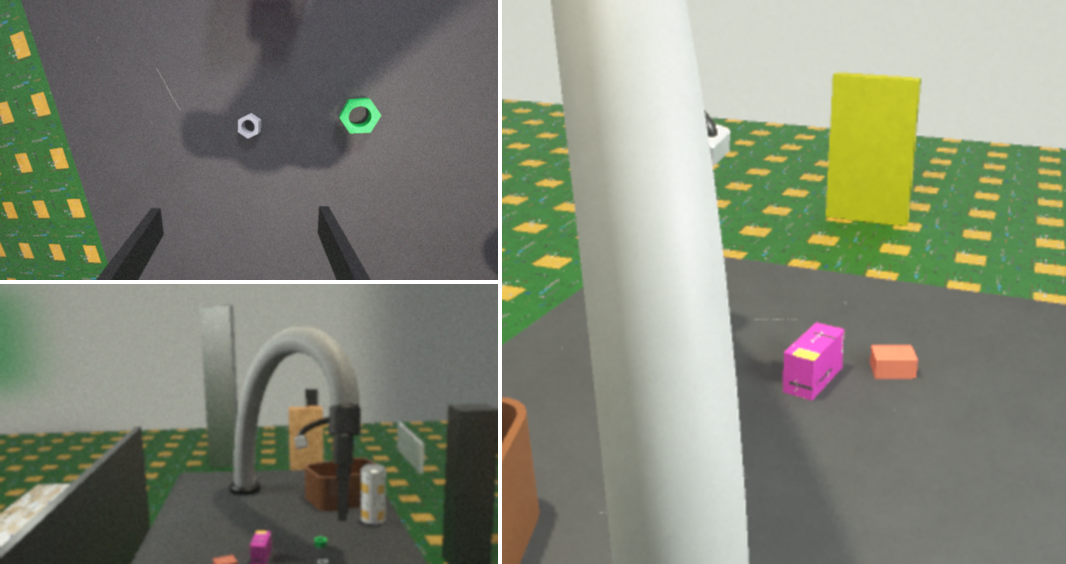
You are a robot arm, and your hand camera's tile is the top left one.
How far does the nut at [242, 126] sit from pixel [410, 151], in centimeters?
Approximately 14 cm.
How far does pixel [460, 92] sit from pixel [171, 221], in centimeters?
Approximately 30 cm.
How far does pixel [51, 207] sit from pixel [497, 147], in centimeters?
Approximately 198 cm.
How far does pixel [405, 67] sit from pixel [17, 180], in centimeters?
Approximately 210 cm.
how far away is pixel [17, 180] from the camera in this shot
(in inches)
Approximately 61 in.
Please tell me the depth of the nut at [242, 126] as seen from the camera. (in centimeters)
Approximately 23 cm.
